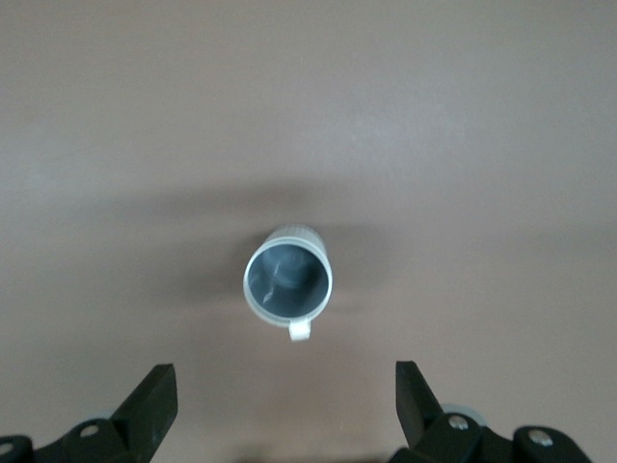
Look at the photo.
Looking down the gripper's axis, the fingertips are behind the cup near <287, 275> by 27 centimetres.
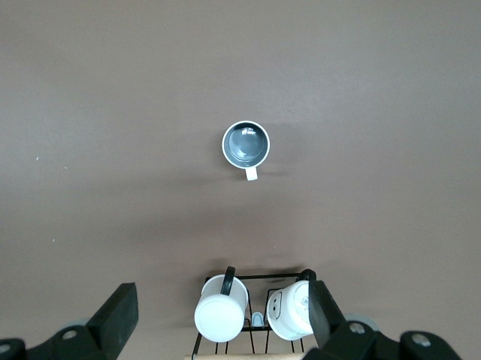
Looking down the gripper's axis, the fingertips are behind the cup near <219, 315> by 31 centimetres.
